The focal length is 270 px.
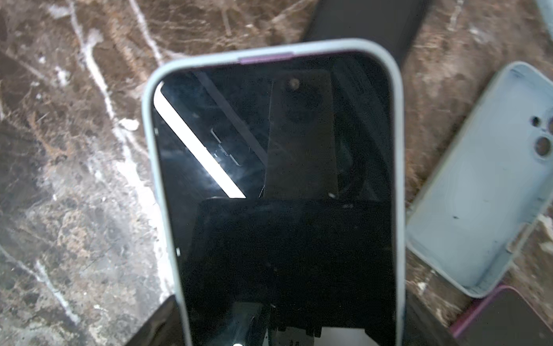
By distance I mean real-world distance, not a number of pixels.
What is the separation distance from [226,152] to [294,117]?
0.074 ft

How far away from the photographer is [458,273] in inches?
7.28

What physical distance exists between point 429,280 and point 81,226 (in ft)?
0.798

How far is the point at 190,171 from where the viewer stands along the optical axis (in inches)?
3.22

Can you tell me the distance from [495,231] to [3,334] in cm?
34.2

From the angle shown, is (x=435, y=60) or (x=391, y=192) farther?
(x=435, y=60)

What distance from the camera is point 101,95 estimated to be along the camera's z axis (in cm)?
18.6

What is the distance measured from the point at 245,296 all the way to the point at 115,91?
0.541 feet

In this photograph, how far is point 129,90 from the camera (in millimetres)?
185

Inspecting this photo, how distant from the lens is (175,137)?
8.0 cm

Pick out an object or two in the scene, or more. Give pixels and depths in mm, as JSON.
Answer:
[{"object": "purple-edged phone", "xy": [508, 341], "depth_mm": 179}, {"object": "dark-screened phone", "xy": [274, 188], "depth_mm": 81}, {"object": "fitted pale grey-blue case", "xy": [158, 167], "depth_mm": 82}]

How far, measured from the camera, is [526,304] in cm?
17.8

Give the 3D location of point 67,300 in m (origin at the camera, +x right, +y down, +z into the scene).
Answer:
(-0.138, 0.079, 0.190)

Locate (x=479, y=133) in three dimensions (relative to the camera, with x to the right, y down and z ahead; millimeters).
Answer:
(146, -27, 180)

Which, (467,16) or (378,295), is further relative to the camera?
(467,16)

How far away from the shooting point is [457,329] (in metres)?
0.182

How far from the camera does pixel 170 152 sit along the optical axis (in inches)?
3.18

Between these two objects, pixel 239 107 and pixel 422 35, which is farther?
pixel 422 35
